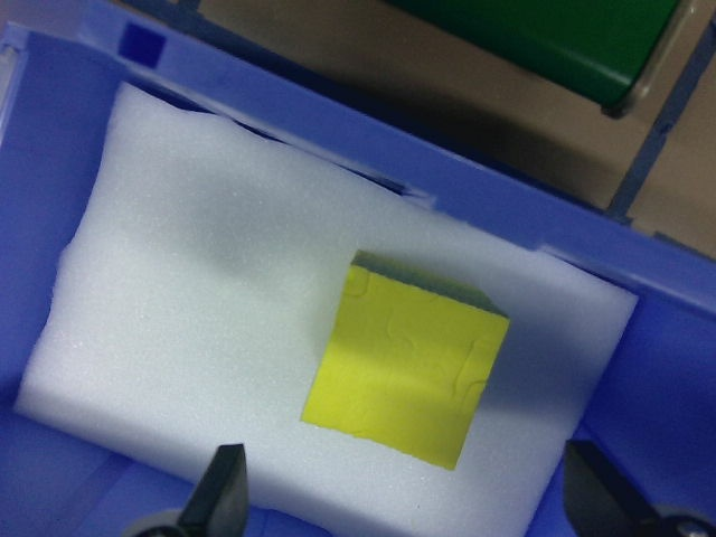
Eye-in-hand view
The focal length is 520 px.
Between the spot at pixel (294, 67) and the yellow foam cube at (403, 373), the one closer to the camera is the yellow foam cube at (403, 373).
Looking through the camera, the spot at pixel (55, 434) is about 25 cm away.
The distance from the camera to the spot at pixel (34, 33) is 19 cm.
The spot at pixel (495, 473) appears at a camera distance of 26 cm.
How much farther the spot at pixel (649, 113) is than the spot at pixel (479, 186) from the camera: 12 cm.
The distance between the lens and the spot at pixel (408, 376) is 19 cm.
